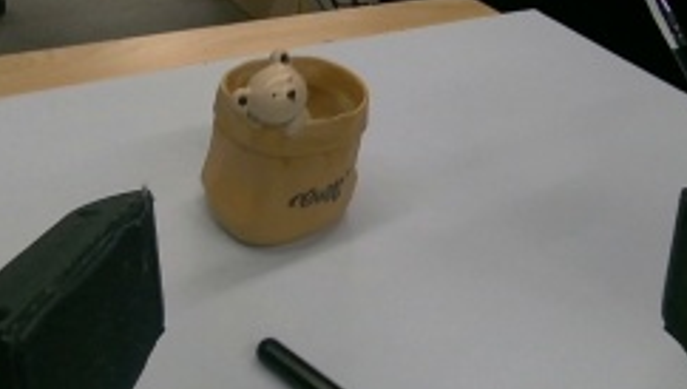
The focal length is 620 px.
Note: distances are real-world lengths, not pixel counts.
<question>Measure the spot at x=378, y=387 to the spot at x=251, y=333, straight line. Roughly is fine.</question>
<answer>About 0.06 m</answer>
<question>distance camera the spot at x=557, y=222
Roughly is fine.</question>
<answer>About 0.39 m</answer>
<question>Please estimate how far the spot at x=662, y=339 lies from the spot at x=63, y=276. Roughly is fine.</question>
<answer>About 0.33 m</answer>
